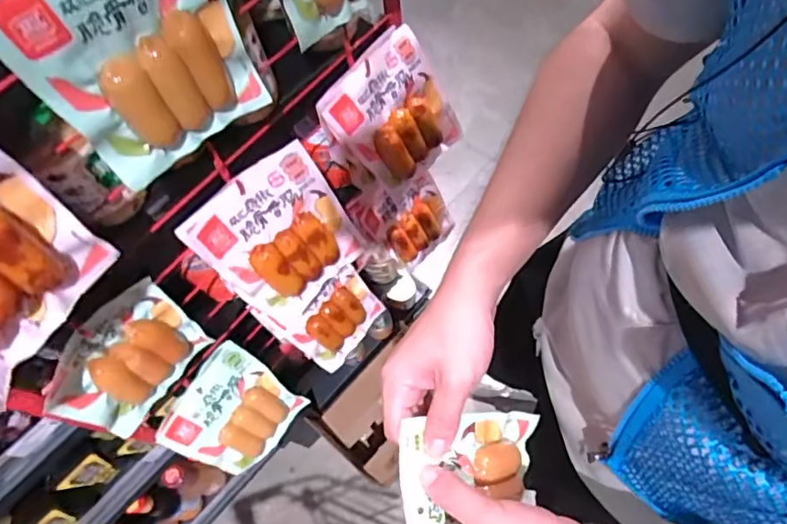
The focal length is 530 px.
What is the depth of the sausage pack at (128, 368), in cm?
47.4
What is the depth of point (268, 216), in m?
0.496
